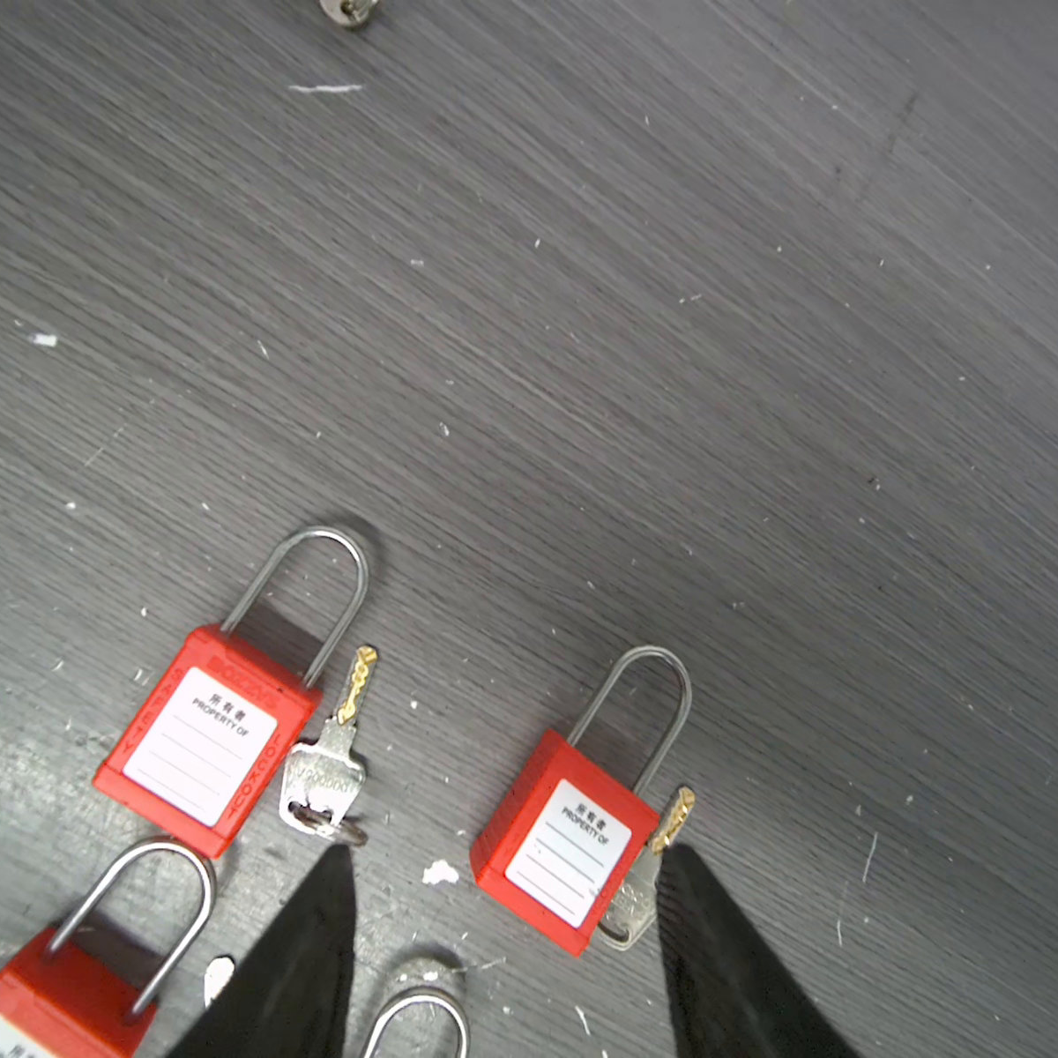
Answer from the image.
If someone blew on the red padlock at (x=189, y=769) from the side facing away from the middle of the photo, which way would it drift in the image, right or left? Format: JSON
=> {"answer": "right"}
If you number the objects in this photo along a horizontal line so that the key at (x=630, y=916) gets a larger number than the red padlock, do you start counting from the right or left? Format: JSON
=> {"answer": "left"}
